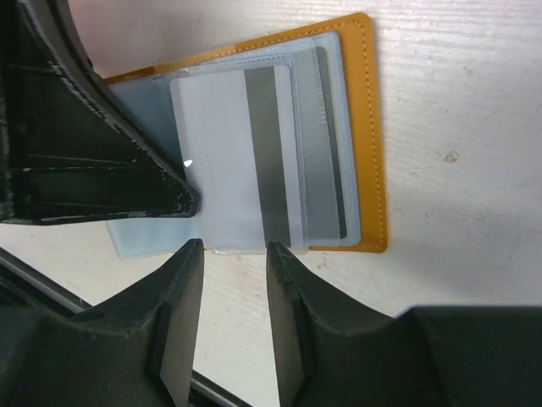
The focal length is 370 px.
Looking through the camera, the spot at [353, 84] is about 15.9 cm away.
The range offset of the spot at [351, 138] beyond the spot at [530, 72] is 2.8 cm.
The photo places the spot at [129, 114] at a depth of 16.5 cm.
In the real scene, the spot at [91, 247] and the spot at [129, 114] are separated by 15.9 cm, point to point.
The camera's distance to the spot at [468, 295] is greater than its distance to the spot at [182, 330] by 7.1 cm.
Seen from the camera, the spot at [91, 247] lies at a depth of 28.1 cm.
